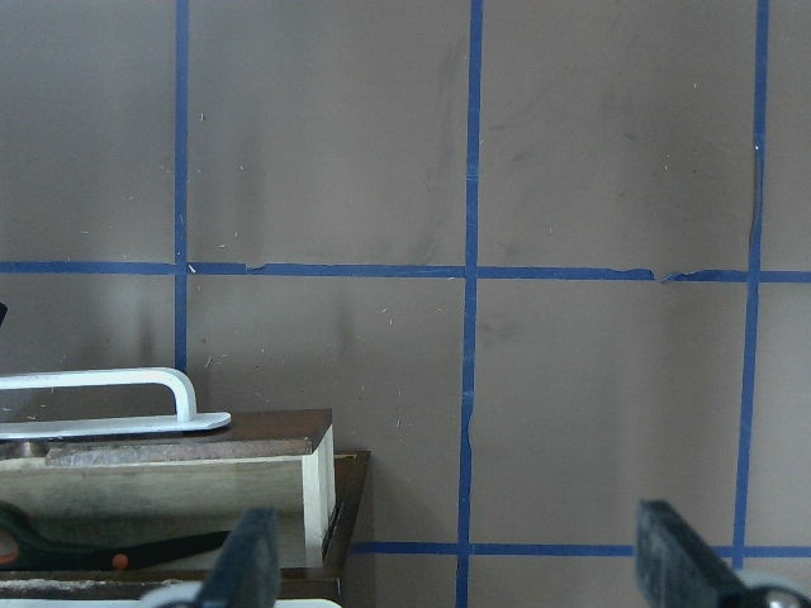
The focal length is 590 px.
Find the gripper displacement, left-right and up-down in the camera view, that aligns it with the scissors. left 25.3cm; down 12.1cm
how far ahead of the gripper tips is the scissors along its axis 19.8cm
